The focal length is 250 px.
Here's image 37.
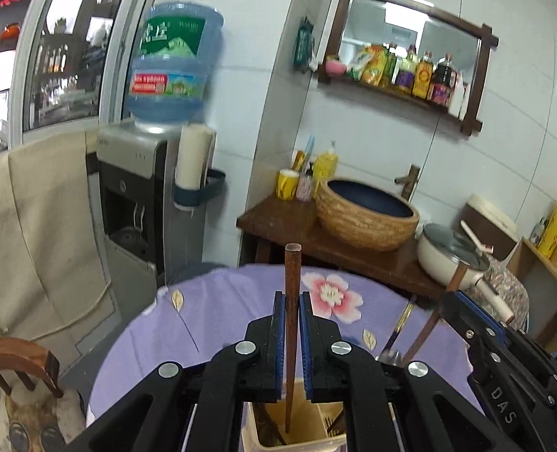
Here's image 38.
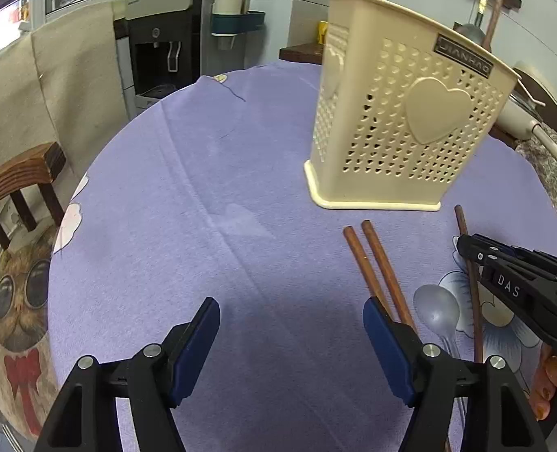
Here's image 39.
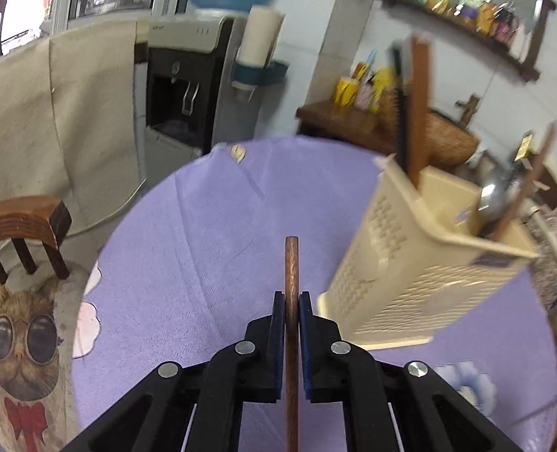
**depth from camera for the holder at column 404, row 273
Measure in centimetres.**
11.7

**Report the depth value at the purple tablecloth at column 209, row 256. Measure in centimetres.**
24.8

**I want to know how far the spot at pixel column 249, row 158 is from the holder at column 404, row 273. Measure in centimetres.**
32.5

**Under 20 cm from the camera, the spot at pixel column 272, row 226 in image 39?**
no

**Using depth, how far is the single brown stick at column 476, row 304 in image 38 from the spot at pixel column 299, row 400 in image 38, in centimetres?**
15.3

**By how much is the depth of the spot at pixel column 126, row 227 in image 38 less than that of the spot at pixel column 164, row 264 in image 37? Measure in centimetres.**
61.6

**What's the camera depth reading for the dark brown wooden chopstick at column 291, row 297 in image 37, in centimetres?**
11.8

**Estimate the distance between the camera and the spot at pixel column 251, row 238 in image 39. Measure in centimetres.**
27.7

